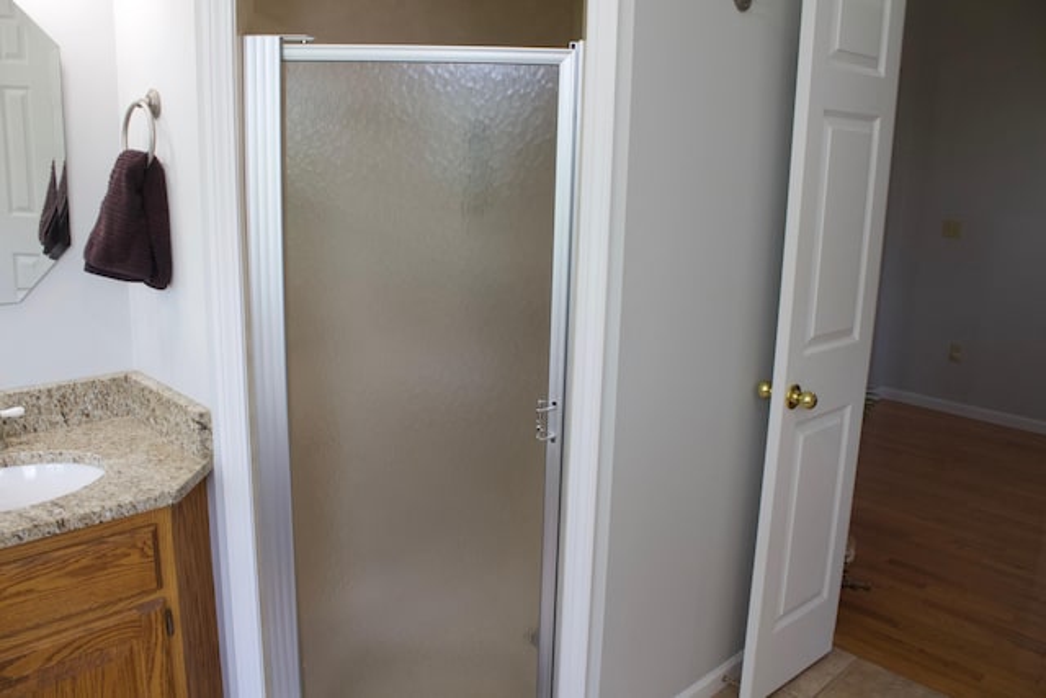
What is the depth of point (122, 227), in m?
1.661
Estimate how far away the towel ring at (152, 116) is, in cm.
167.3
